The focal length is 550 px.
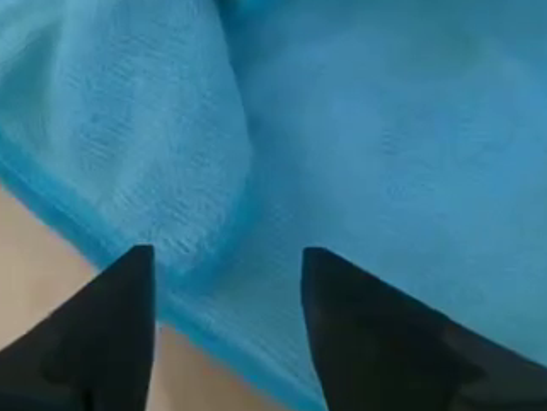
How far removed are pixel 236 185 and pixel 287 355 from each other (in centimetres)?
4.0

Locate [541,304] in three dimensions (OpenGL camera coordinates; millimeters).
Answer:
(58, -21, -132)

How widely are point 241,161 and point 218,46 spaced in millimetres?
32

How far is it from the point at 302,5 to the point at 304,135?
0.124 ft

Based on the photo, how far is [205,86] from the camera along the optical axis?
0.14 meters

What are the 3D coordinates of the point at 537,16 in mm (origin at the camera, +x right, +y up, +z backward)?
(65, 47, -146)

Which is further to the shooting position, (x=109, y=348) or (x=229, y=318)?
(x=229, y=318)

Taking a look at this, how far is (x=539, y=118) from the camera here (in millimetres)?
141

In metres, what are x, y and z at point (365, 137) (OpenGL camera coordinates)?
(0.023, 0.017, -0.143)

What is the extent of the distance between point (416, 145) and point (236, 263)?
0.173 feet

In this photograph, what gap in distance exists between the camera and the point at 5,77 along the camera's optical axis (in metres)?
0.14

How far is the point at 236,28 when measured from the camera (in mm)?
152

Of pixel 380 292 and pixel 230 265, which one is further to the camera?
pixel 230 265

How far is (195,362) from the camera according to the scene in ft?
0.45

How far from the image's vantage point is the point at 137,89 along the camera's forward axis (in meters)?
0.14

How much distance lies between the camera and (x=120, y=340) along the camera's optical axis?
0.07m

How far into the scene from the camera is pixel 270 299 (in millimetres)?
133

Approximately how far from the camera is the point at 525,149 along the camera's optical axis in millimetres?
140

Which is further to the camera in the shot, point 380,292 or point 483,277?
point 483,277
